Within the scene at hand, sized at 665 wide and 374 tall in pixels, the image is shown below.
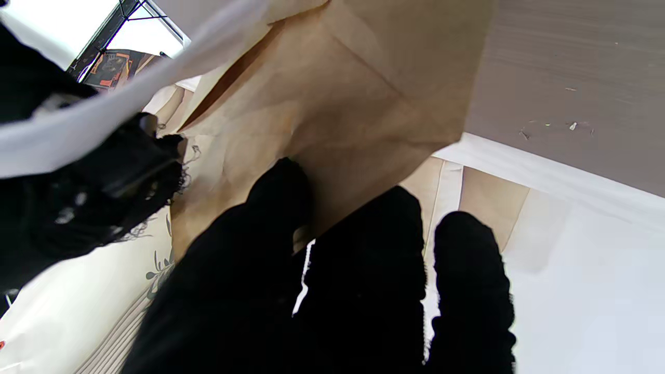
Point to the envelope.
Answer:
(333,103)

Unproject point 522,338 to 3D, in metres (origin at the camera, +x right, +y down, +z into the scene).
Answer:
(0.243, 0.178, 0.340)

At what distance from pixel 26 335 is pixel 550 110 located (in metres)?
1.229

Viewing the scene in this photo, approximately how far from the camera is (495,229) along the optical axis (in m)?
0.400

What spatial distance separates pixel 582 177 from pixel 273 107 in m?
0.464

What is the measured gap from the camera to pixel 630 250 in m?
0.339

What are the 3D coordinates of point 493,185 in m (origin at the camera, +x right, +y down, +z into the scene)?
(0.261, -0.011, 0.428)

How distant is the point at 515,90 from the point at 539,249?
0.209 m

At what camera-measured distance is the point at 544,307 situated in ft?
1.133

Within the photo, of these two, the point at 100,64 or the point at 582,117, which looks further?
the point at 100,64

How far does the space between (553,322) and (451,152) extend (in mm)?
272

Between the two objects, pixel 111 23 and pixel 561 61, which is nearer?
pixel 561 61

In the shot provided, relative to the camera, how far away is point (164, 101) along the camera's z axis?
983 millimetres

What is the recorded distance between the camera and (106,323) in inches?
25.72

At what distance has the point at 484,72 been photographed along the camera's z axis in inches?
13.58

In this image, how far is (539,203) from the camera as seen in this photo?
0.399 m

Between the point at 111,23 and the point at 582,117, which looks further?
the point at 111,23

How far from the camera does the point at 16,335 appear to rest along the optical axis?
753 millimetres
